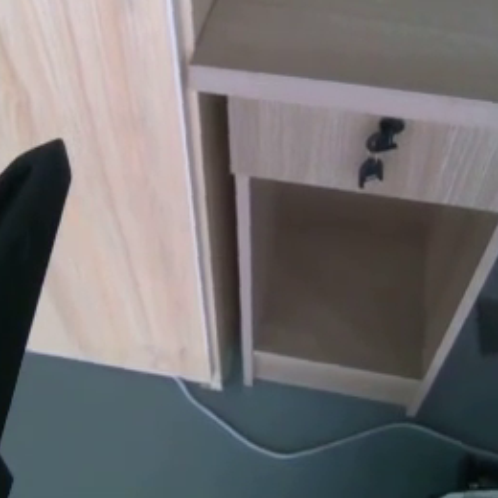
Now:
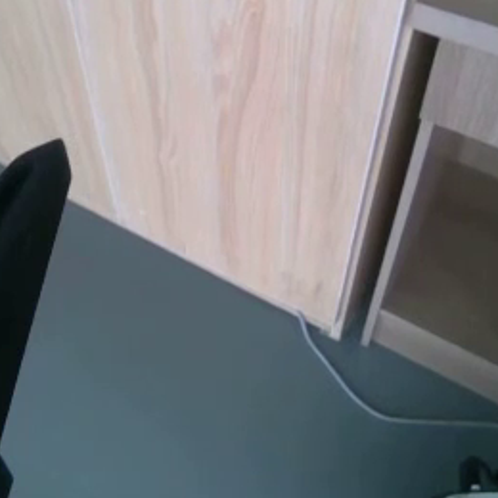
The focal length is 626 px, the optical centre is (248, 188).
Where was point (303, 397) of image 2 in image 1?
[198, 463]
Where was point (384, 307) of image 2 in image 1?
[256, 348]
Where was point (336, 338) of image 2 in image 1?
[218, 388]
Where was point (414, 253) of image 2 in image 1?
[273, 279]
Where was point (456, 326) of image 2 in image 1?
[330, 344]
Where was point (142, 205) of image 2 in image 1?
out of view
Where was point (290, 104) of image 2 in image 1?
[91, 187]
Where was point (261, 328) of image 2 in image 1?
[137, 402]
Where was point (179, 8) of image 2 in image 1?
out of view
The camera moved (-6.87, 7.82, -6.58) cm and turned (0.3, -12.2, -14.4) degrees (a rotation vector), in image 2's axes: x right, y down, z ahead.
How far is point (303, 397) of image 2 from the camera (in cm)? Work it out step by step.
In image 1: (198, 463)
Lens distortion: small
Corrected for the turn = (198, 463) rotated by (-0.3, 12.2, 14.4) degrees = (263, 461)
Parallax in y = 461 − 397 = 64 px
Pixels from centre = 461 − 188 = 273 px
Depth = (focal length × move down − pixels from centre × move ahead) ÷ parallax = (626 × 7.82 − 273 × (-6.58)) ÷ 64 = (4895.32 − (-1796.34)) ÷ 64 = 6691.66 ÷ 64 = 104.6 cm
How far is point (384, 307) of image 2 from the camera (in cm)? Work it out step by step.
In image 1: (256, 348)
Lens distortion: small
Corrected for the turn = (256, 348) rotated by (-0.3, 12.2, 14.4) degrees = (348, 368)
Parallax in y = 368 − 307 = 61 px
Pixels from centre = 368 − 188 = 180 px
Depth = (focal length × move down − pixels from centre × move ahead) ÷ parallax = (626 × 7.82 − 180 × (-6.58)) ÷ 61 = (4895.32 − (-1184.4)) ÷ 61 = 6079.72 ÷ 61 = 99.7 cm
